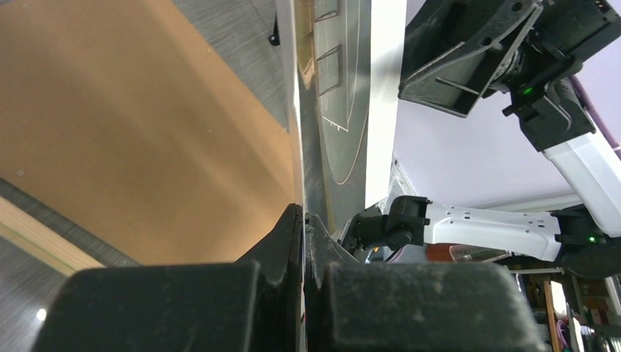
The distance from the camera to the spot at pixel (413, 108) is 0.791 metres.
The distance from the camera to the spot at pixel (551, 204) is 0.736 metres.
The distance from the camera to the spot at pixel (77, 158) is 0.310 metres.
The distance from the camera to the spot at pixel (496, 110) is 0.718 metres.
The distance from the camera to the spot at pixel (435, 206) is 0.560 metres.
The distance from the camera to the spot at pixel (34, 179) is 0.281 metres.
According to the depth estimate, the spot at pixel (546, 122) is 0.347 metres from the camera.
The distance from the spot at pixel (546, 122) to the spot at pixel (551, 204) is 0.509 metres.
